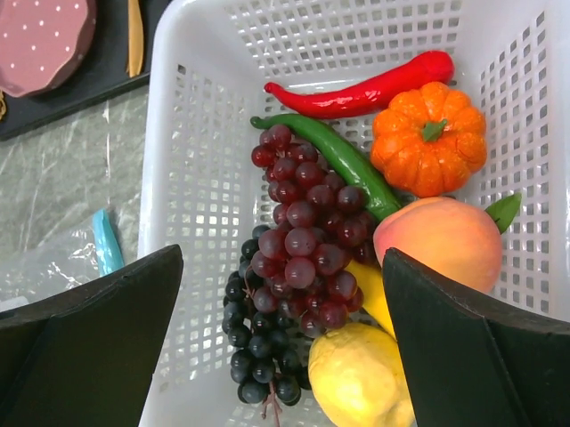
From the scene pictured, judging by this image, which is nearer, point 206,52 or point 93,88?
point 206,52

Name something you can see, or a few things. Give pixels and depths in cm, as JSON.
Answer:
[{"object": "red chili", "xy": [374, 84], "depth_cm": 27.3}, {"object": "white basket", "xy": [196, 178], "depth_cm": 28.2}, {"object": "lemon", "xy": [361, 378], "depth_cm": 22.2}, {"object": "green chili", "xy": [338, 160], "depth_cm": 27.7}, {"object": "small pumpkin", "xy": [429, 138], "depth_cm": 23.1}, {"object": "grapes", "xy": [307, 231], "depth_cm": 23.4}]

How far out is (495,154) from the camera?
238 millimetres

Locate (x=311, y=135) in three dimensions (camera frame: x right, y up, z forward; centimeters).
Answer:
(1.6, 6.3, 29.2)

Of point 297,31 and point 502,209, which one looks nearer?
point 502,209

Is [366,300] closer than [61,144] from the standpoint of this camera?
Yes

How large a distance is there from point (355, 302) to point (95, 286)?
0.181 m

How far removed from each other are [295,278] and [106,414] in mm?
141

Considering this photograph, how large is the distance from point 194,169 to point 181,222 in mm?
44

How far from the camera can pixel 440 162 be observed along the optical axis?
9.11 inches

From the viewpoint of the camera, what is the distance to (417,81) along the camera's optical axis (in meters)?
0.261

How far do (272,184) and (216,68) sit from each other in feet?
0.355

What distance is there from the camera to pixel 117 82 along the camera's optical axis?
1.339 ft

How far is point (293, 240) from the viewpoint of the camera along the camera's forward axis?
23.1 centimetres

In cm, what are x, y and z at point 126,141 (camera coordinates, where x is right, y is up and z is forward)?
(-19.0, 8.0, 39.9)

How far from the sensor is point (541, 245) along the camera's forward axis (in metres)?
0.189

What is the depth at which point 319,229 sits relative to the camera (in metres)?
0.251

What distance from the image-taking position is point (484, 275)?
0.680ft
